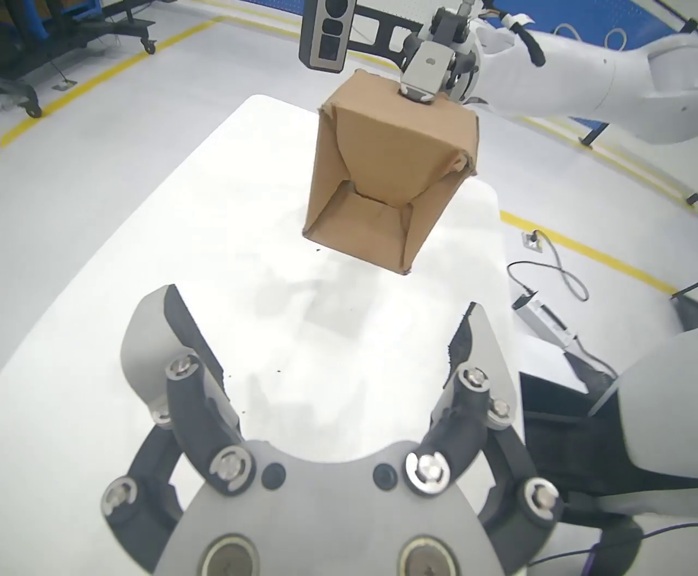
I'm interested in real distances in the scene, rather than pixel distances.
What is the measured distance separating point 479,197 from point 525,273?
1.074 m

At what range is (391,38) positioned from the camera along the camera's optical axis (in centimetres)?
23.4

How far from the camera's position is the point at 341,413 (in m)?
0.290

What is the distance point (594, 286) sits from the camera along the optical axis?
4.654 feet

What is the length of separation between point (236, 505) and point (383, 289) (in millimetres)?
353

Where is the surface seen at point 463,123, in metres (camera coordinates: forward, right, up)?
(0.124, 0.064, 0.083)

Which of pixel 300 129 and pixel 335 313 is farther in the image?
pixel 300 129

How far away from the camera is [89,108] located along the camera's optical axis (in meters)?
1.318

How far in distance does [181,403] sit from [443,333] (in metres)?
0.369

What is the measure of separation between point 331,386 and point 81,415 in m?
0.251

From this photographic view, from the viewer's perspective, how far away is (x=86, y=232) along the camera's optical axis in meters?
0.969

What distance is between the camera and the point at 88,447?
22.3 centimetres

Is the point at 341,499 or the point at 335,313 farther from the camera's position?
the point at 335,313

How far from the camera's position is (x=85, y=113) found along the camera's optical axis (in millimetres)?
1293

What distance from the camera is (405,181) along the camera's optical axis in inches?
5.25

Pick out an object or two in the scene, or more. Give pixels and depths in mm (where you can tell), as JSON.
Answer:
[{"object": "table", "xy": [108, 271], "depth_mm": 307}, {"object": "cable", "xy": [552, 266]}, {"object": "carton", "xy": [381, 180], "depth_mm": 139}, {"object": "small adapter", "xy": [543, 318], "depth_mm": 1135}]

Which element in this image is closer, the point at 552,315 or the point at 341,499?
the point at 341,499

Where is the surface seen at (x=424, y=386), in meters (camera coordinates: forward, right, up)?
(0.329, 0.116, -0.119)
